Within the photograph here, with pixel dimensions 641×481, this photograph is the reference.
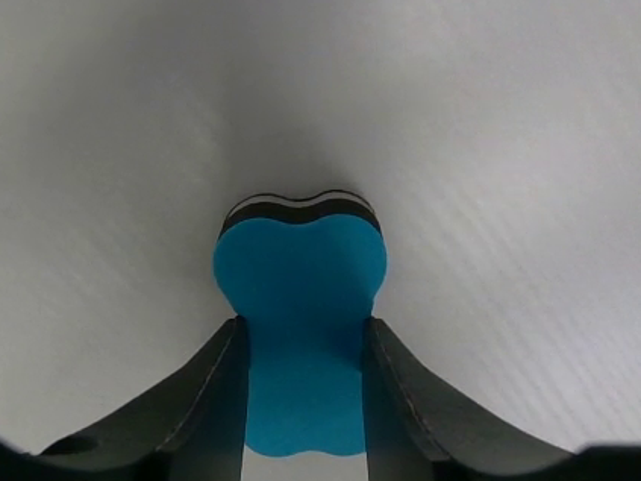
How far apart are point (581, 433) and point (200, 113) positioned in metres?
0.15

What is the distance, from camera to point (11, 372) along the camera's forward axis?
17.4 cm

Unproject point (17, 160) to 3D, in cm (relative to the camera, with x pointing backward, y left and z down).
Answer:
(-15.0, 7.8, -2.1)

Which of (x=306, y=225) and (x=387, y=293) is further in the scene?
(x=387, y=293)

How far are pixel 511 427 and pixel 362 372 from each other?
0.06 m

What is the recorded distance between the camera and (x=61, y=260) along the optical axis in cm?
16.0

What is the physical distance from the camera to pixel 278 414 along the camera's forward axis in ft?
0.51

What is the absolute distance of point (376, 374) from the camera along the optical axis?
0.11 m

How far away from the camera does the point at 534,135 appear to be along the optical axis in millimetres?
147

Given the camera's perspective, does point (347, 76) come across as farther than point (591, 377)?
No

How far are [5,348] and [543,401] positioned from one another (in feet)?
0.53

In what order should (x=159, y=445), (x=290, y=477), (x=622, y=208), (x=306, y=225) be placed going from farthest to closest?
1. (x=290, y=477)
2. (x=622, y=208)
3. (x=306, y=225)
4. (x=159, y=445)

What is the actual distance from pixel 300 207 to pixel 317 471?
94mm

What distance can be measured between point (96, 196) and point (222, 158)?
0.04 meters

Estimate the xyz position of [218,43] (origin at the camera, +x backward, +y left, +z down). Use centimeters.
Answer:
(-14.0, 2.4, -4.6)

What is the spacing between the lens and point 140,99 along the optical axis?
0.14m

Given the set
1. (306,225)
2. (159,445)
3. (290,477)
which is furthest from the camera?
(290,477)

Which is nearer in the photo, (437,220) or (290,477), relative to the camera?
(437,220)

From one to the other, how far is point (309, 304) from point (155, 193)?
0.165ft

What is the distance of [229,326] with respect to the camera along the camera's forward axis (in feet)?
0.44

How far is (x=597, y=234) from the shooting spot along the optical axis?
156 millimetres

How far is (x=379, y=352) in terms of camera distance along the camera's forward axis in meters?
0.12

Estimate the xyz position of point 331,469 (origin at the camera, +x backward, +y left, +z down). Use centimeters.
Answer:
(-18.7, -0.3, 7.4)
